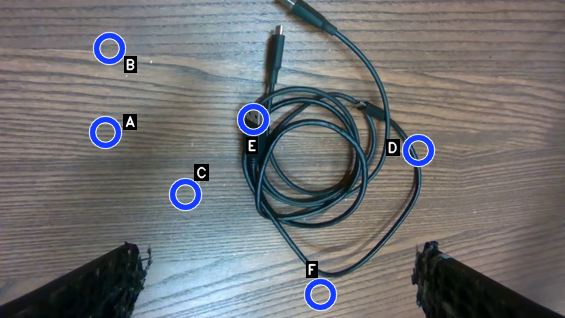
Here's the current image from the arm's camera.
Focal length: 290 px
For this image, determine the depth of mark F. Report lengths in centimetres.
28.4
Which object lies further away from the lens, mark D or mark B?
mark D
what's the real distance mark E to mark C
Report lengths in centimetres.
8.4
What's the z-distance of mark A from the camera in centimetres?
20.4
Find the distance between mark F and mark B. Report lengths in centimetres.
27.6
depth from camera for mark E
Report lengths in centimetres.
20.2
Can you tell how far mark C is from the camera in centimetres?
22.8
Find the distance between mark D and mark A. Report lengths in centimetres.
26.7
